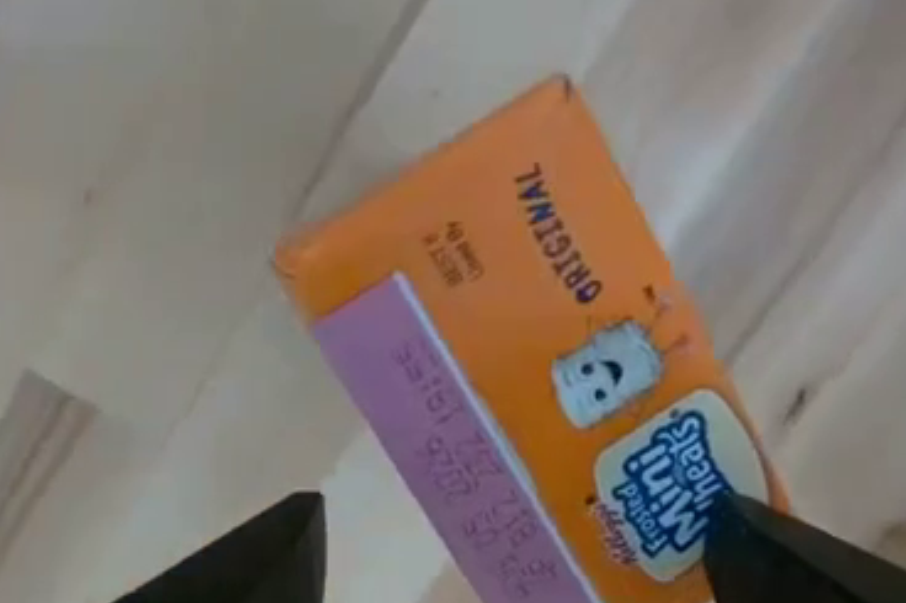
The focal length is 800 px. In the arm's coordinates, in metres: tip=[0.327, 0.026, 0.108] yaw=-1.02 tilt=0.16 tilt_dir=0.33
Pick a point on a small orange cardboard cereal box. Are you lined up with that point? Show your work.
Small orange cardboard cereal box: pixel (518, 414)
Where the gripper would land: (524, 527)
Offset right in the picture ≈ -0.001 m
Offset up in the picture ≈ 0.017 m
Picture right, in the arm's axes = (cos(yaw), sin(yaw)) = (cos(-1.02), sin(-1.02)) = (0.523, -0.852)
Picture up, in the arm's axes = (-sin(yaw), cos(yaw)) = (0.852, 0.523)
Move = offset right * picture right + offset up * picture up = -0.001 * (0.523, -0.852) + 0.017 * (0.852, 0.523) = (0.014, 0.010) m
Goal = tip + move = (0.327, 0.026) + (0.014, 0.010) = (0.341, 0.036) m
Length of the move = sqrt(0.014^2 + 0.010^2) = 0.017 m
Lined up (within 0.02 m)? 0.017 < 0.02, so yes
